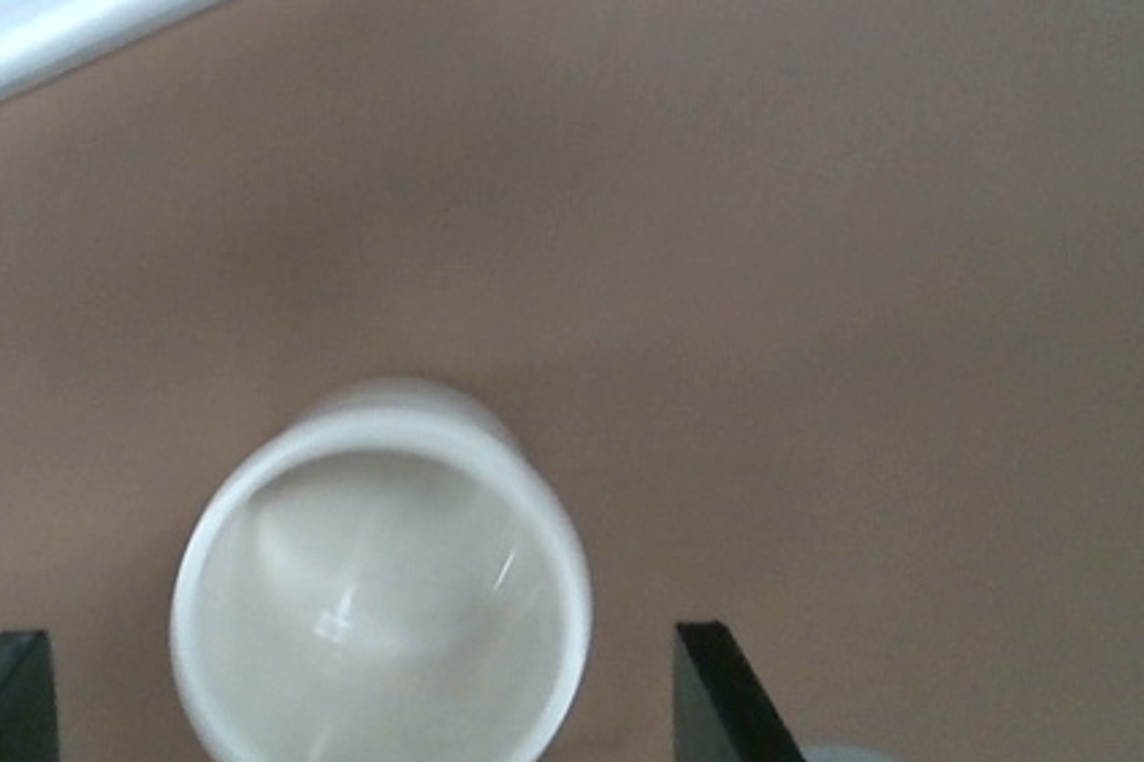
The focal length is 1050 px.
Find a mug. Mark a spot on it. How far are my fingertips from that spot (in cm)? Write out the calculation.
Where the fingertips would meet: pixel (365, 638), depth ≈ 16.4 cm
Mug: pixel (380, 633), depth ≈ 30.5 cm
Forward = object depth - fingertip depth = 30.5 - 16.4 = 14.1 cm
Right of the fingertips ≈ -0.5 cm
Down from the fingertips ≈ 5.0 cm
Total distance = √(forward² + right² + down²) = √(14.1² + (-0.5)² + 5.0²) = 15.0 cm
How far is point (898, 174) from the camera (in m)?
0.32
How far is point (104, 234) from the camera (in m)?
0.33
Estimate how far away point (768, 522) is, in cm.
32.5
